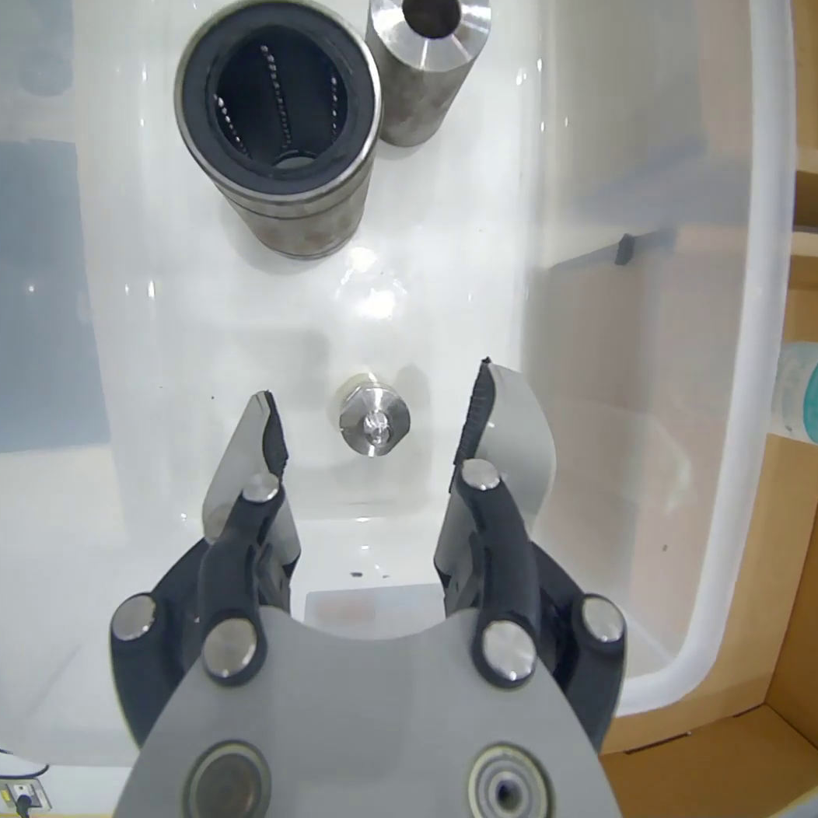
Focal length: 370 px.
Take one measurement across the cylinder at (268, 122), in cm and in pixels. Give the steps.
Actual size ≈ 5.0 cm
Edge pixels: (175, 104), (376, 143)
Size in pixels = √((376 - 175)² + (143 - 104)²) = 205 px
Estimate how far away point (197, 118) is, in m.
0.088
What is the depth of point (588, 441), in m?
0.143
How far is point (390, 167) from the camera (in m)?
0.159
